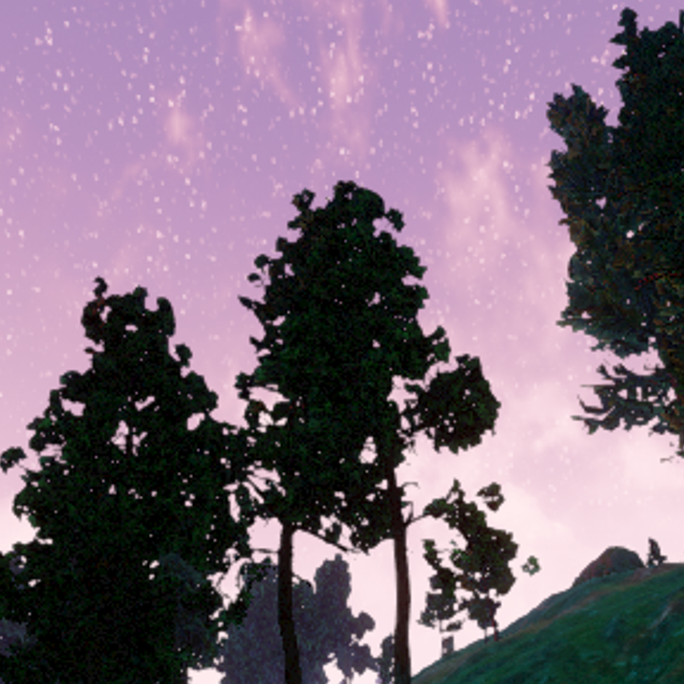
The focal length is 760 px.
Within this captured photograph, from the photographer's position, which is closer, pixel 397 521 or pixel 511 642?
pixel 397 521

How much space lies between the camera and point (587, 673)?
147ft

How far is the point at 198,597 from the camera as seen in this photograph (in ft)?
131

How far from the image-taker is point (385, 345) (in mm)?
36198

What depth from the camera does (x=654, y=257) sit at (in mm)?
64135

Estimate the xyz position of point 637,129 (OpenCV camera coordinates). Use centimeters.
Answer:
(2712, -1926, 6630)

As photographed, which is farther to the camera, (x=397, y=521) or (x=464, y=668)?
(x=464, y=668)

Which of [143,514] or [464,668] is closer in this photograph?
[143,514]

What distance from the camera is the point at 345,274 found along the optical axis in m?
39.8

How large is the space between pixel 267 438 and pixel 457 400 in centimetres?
1041

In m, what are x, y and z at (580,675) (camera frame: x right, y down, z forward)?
(14.95, 20.79, 44.99)

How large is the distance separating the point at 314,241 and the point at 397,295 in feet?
27.4

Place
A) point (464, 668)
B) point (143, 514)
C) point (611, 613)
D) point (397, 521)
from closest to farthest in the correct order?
point (143, 514) < point (397, 521) < point (611, 613) < point (464, 668)

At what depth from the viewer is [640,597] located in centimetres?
5380

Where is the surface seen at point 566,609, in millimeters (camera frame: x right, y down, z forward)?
(20579, 24346, 66085)

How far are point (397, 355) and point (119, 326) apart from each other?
15903 millimetres

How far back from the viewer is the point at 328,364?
37.7 m

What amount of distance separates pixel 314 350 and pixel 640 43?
45.5 m

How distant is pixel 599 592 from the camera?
209 feet

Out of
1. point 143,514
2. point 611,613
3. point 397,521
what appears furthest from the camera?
point 611,613

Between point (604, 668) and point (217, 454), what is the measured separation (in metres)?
26.9

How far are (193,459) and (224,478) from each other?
14.8 feet

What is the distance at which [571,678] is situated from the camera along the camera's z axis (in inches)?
1779
